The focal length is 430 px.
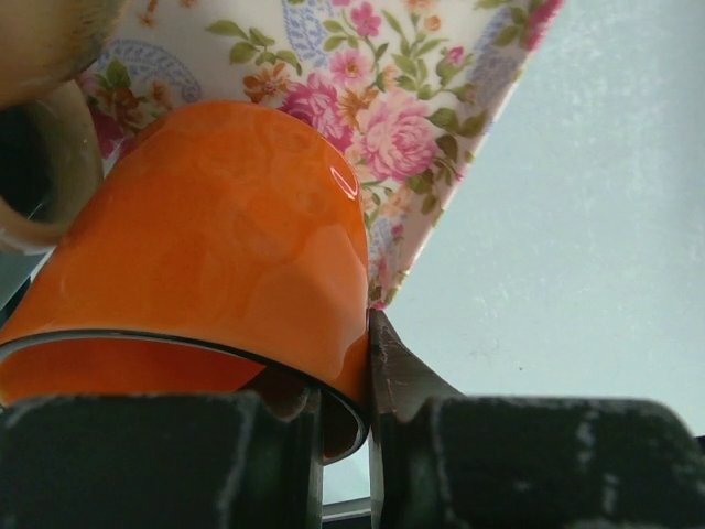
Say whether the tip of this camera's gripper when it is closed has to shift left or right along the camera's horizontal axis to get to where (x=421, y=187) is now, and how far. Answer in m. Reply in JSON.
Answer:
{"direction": "right", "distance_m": 0.028}

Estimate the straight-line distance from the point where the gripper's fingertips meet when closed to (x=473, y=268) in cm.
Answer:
8.5

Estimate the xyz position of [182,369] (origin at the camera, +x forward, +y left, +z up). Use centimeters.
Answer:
(13.5, 5.5, -3.2)

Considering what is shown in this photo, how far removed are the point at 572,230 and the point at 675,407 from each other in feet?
0.582

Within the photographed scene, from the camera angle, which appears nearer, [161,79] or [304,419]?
[304,419]

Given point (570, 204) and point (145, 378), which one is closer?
point (145, 378)

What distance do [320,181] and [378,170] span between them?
63 mm

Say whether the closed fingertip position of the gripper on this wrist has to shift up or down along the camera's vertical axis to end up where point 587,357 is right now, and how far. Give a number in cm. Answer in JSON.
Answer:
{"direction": "down", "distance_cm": 3.5}

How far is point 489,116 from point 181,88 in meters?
0.109

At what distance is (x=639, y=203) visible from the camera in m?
0.184

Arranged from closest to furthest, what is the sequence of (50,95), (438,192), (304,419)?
(304,419)
(50,95)
(438,192)

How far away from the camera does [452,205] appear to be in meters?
0.186

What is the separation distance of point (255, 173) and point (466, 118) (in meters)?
0.087

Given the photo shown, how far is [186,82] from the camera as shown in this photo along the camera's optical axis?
0.498 feet

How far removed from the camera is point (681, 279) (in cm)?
21.1

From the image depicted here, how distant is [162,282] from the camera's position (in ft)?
0.269

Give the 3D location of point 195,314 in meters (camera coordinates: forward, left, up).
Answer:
(0.080, 0.030, -0.009)

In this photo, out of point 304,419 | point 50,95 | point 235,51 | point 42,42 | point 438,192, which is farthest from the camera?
point 438,192

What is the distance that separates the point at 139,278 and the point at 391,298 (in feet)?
0.425

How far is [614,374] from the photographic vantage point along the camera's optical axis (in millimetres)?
258

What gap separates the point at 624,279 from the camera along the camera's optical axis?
212mm

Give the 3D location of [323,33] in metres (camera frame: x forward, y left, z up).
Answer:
(0.142, 0.011, 0.078)

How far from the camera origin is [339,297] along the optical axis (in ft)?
0.332

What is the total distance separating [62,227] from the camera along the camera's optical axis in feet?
0.395

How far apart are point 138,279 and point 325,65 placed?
0.103m

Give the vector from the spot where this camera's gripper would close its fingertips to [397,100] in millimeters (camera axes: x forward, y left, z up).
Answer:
(7, -17, 78)

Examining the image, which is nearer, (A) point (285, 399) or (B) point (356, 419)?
(A) point (285, 399)
